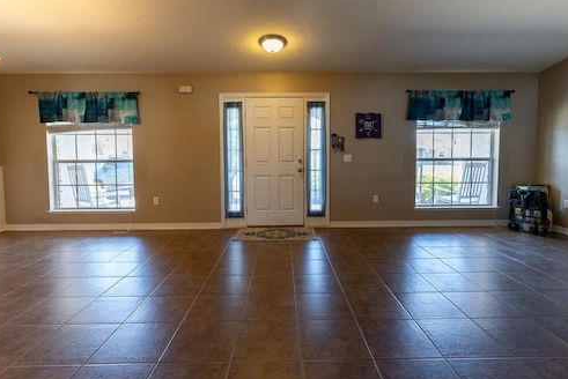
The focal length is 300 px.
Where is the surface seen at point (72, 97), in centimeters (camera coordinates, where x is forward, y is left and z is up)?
(433, 312, 137)

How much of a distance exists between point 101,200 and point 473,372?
4.97m

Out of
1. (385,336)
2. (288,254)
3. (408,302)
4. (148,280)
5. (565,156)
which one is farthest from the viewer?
(565,156)

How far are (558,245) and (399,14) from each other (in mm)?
3317

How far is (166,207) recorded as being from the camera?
4627mm

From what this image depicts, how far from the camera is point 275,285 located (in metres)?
2.60

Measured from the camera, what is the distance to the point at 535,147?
15.0ft

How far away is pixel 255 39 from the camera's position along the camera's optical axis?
3.40m

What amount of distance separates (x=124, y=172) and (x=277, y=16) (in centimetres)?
327

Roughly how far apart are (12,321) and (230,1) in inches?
120

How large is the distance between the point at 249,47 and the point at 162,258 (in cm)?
267

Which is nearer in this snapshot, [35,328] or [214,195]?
[35,328]

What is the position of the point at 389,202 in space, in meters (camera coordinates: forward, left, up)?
(4.67, -1.63, -0.19)

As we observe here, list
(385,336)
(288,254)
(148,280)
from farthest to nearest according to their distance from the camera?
1. (288,254)
2. (148,280)
3. (385,336)

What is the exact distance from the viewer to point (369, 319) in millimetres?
2070

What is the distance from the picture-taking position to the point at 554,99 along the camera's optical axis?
421 cm

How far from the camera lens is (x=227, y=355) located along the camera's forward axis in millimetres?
1732

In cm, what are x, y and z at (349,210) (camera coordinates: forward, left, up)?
(467, -102, -32)

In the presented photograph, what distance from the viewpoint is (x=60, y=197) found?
4669 millimetres

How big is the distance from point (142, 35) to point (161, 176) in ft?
6.63

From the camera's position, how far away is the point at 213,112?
446 centimetres

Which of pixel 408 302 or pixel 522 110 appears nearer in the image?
pixel 408 302

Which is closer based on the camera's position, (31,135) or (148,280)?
(148,280)
